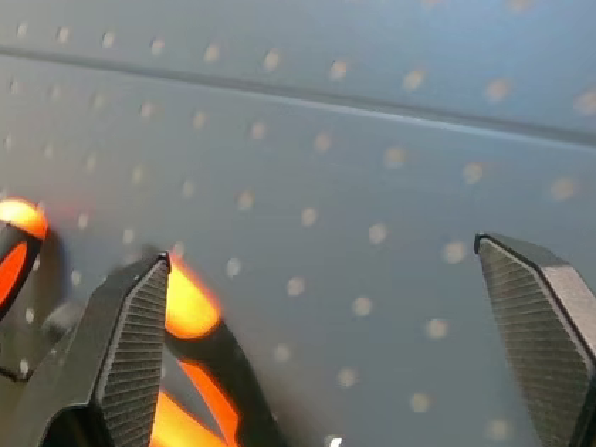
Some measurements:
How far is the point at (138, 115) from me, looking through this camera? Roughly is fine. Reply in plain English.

Along the camera's viewing axis, the point at (138, 115) is 22 centimetres out.

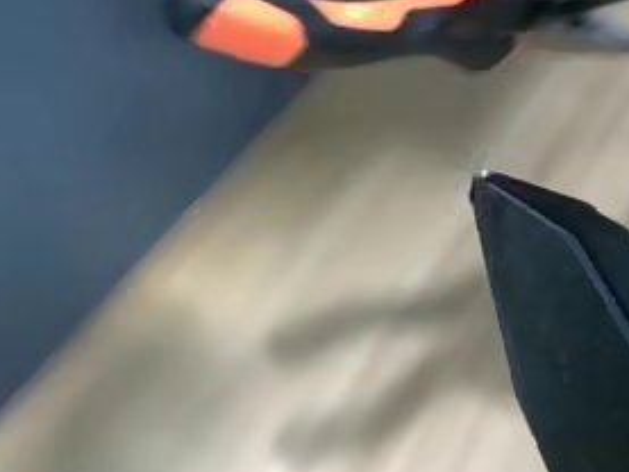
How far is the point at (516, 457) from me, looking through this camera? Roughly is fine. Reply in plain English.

Along the camera's viewing axis, the point at (516, 457) is 30 centimetres out.

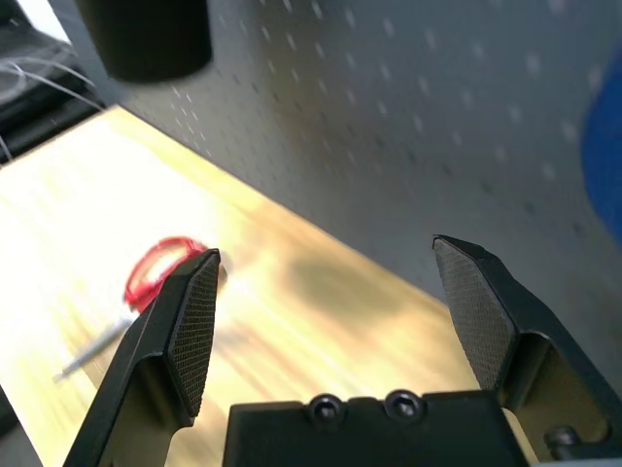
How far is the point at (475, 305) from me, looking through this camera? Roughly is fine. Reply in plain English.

Along the camera's viewing axis, the point at (475, 305) is 10 centimetres out.

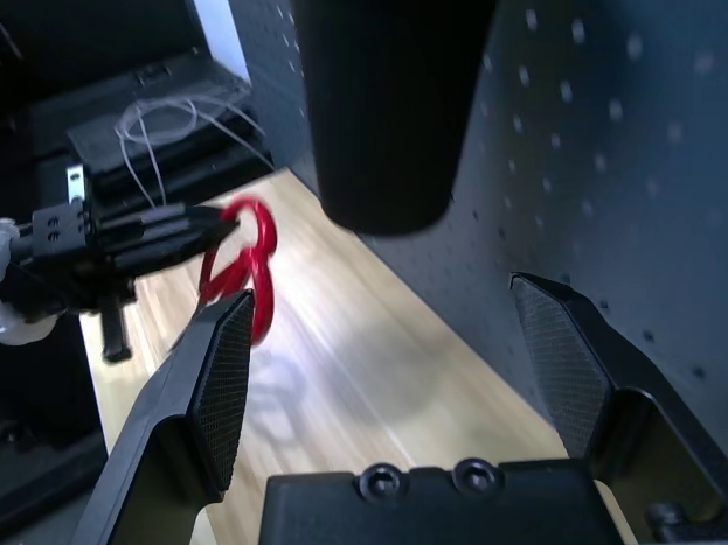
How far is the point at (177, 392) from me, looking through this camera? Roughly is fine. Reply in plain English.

Along the camera's viewing axis, the point at (177, 392) is 8 centimetres out.

